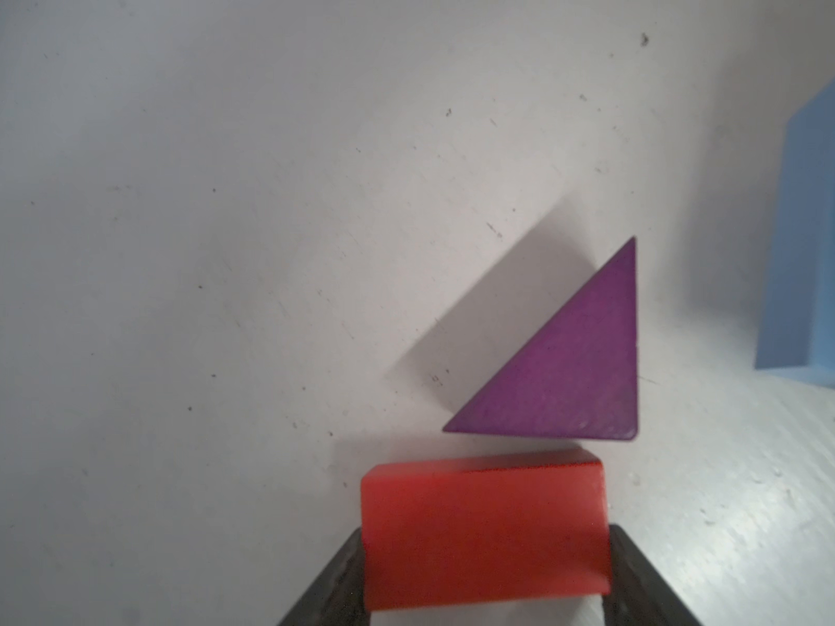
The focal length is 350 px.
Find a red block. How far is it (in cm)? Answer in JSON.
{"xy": [487, 529], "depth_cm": 8.5}
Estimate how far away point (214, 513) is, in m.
0.102
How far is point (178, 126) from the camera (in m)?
0.114
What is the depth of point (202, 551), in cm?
10.1
